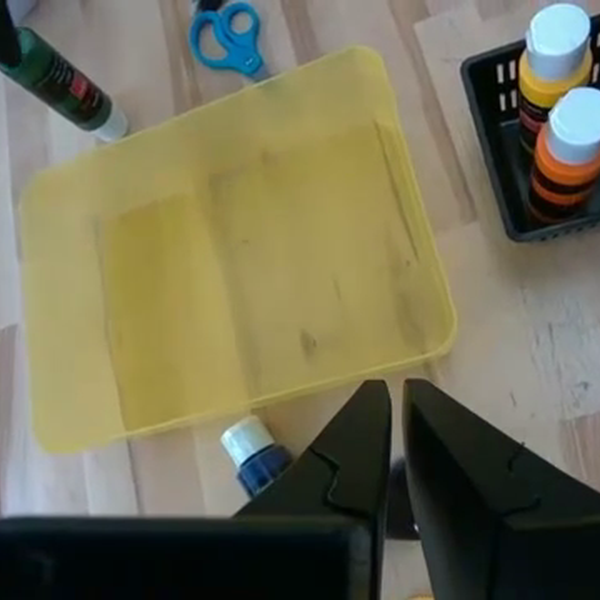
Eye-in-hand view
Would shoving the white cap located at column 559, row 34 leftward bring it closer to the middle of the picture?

Yes.

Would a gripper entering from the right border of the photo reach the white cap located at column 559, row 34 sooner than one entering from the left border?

Yes.

